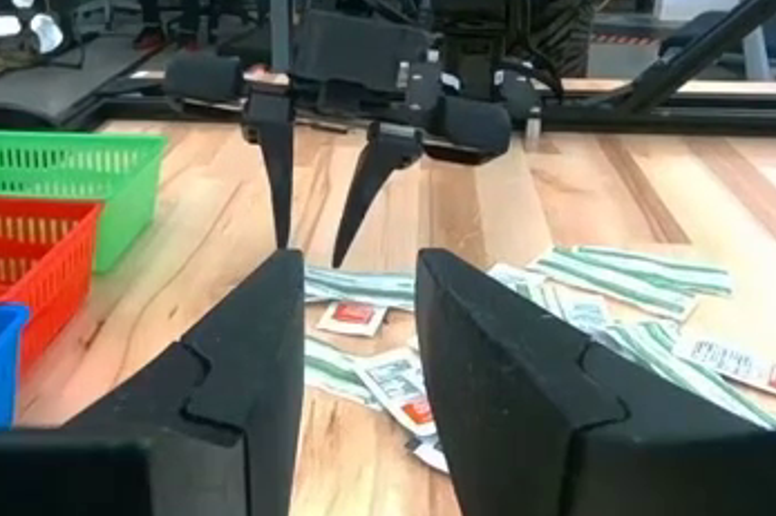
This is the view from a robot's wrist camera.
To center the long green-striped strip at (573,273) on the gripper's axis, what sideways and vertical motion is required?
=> Right by 0.153 metres; down by 0.155 metres.
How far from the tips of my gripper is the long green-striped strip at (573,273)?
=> About 0.360 metres.
